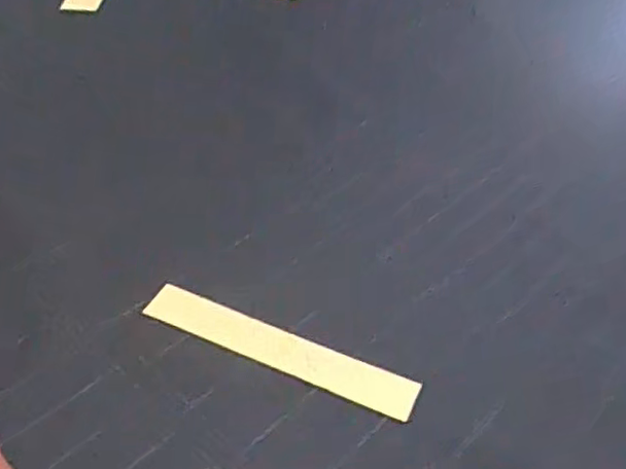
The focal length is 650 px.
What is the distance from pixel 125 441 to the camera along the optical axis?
440 millimetres

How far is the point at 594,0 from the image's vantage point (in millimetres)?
1331

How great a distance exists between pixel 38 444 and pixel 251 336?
0.551 ft

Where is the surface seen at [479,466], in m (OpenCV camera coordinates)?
(0.110, 0.154, 0.430)

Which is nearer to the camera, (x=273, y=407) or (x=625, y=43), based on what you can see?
(x=273, y=407)

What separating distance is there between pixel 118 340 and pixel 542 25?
4.076 feet

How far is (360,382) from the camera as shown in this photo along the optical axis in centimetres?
48.3

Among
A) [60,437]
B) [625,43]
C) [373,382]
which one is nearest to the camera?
[60,437]

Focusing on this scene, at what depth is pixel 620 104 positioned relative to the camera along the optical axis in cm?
149.1

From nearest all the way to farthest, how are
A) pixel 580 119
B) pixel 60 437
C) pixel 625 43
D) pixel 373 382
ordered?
pixel 60 437, pixel 373 382, pixel 625 43, pixel 580 119

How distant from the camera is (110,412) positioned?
456 millimetres

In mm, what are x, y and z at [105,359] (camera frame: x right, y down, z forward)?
(-155, 93, 484)

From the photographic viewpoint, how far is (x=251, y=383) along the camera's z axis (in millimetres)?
483

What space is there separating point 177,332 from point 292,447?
135 mm

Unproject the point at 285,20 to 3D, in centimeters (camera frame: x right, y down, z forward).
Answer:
(-4.0, -31.8, 96.1)

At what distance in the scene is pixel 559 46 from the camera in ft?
4.666

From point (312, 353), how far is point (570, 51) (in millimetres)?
1184

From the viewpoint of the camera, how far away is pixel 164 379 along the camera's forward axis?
0.481 meters

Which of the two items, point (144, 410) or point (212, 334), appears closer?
point (144, 410)

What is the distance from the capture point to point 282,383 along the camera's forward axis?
48.6 cm

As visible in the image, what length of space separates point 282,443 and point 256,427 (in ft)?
0.073

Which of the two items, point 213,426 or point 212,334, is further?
point 212,334

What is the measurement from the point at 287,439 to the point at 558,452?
0.607ft
